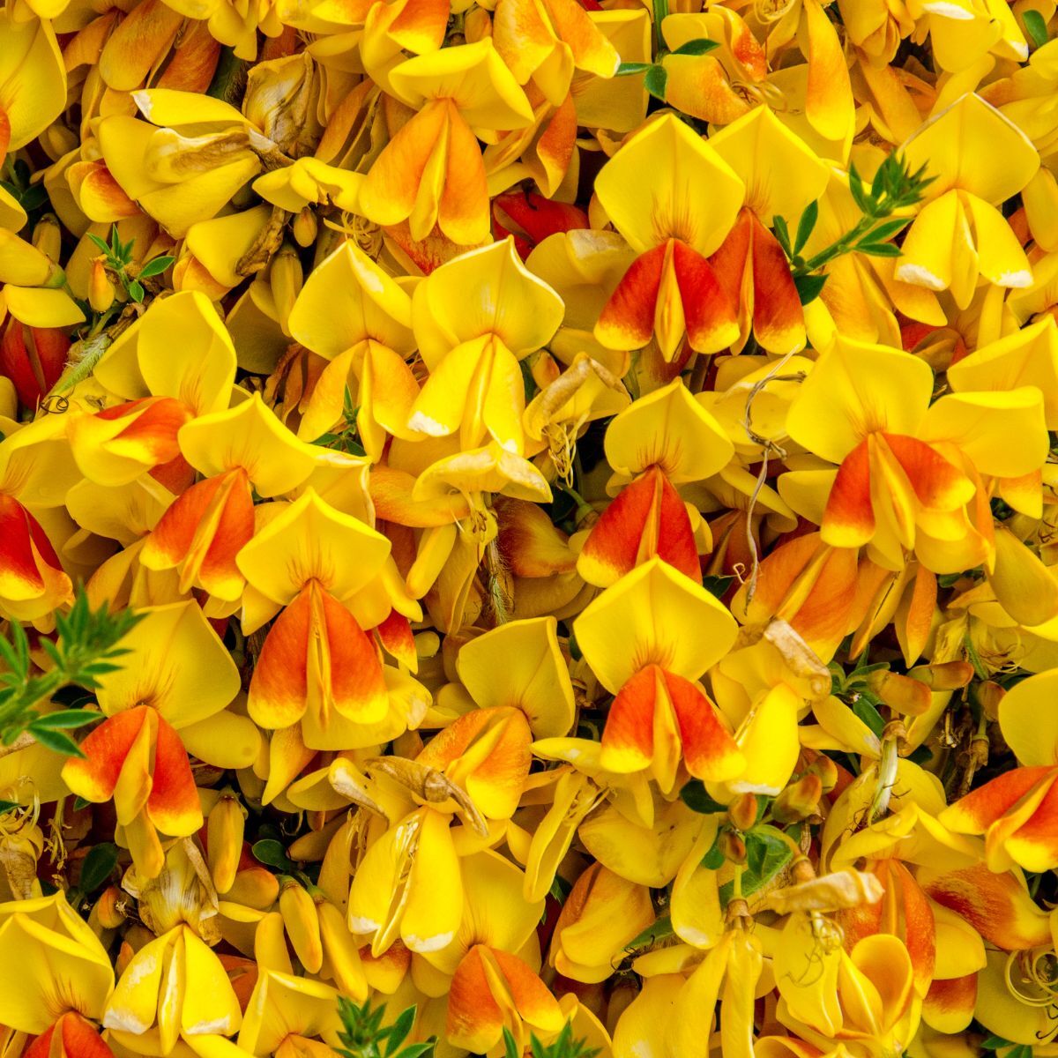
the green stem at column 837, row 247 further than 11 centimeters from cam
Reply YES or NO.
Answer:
YES.
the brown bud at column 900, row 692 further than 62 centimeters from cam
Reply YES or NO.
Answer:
NO.
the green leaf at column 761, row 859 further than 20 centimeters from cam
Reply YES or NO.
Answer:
YES.
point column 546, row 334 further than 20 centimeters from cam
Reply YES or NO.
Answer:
YES.
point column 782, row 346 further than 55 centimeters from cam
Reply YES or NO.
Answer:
NO.
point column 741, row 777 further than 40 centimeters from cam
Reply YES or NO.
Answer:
NO.
